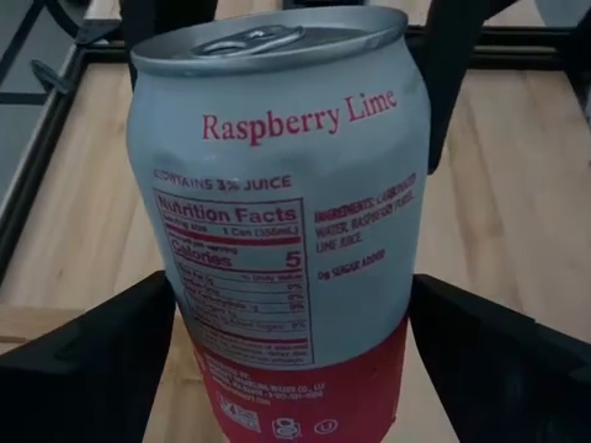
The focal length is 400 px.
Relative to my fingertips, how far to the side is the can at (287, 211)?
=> left by 0.6 cm
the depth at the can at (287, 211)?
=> approx. 6.4 cm
